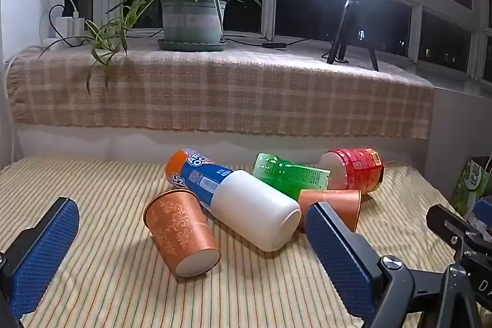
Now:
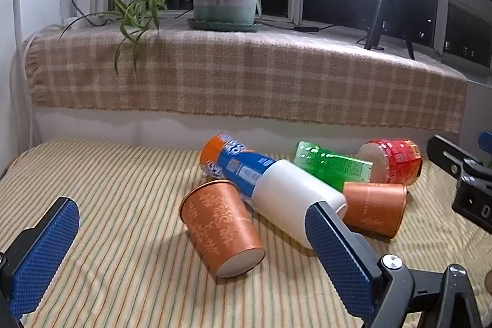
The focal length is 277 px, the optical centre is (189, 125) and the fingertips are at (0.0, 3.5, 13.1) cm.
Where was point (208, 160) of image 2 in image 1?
[172, 172]
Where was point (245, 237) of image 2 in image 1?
[200, 239]
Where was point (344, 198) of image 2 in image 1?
[298, 205]
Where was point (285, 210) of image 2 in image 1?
[243, 216]
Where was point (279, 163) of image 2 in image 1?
[236, 173]
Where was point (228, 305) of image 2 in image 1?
[188, 301]
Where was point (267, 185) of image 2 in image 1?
[225, 194]
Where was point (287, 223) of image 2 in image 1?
[245, 228]
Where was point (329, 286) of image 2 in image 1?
[286, 286]
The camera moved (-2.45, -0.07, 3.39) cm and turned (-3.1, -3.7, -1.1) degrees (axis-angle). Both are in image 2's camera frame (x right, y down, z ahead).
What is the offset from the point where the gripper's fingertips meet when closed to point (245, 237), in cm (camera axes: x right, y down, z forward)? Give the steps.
Match in image 1: (200, 239)
Lens distortion: too large to triangulate
Depth ≈ 23.0 cm
Right of the camera ≈ 5.0 cm
Down from the camera ≈ 10.0 cm
Offset = (right, down, depth) - fingertips = (5.0, 10.0, 23.0) - (0.0, 3.5, 13.1) = (5.0, 6.5, 9.9) cm
Would closing now pinch that exact spot? no
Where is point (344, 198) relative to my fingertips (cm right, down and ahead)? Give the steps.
Match in image 1: (298, 205)
Lens distortion: too large to triangulate
Depth ≈ 25.8 cm
Right of the camera ≈ 16.8 cm
Down from the camera ≈ 8.0 cm
Offset = (right, down, depth) - fingertips = (16.8, 8.0, 25.8) - (0.0, 3.5, 13.1) = (16.8, 4.5, 12.7) cm
Would closing now pinch that exact spot? no
